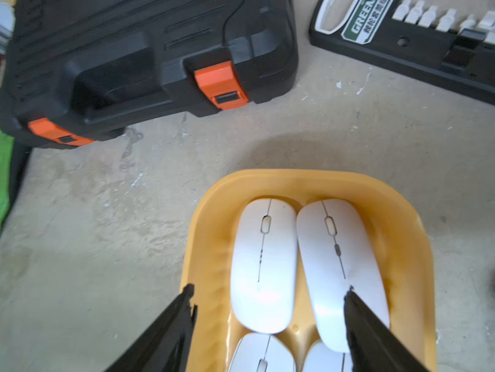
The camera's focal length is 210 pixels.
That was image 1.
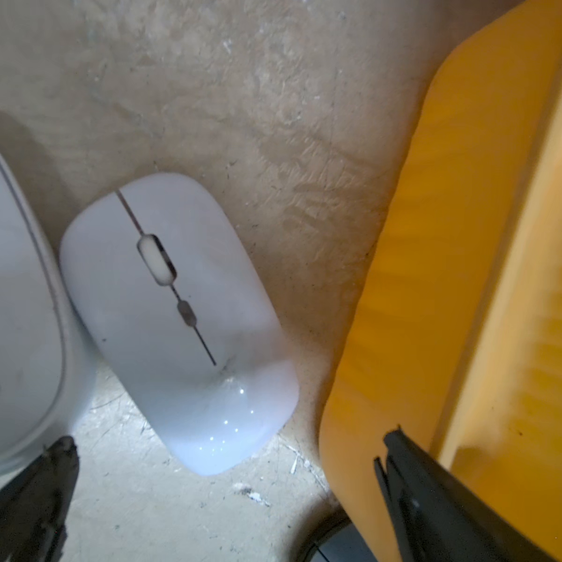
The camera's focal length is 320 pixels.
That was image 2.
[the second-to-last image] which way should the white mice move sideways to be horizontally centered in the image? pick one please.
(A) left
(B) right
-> (A) left
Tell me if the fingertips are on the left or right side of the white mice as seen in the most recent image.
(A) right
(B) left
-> (A) right
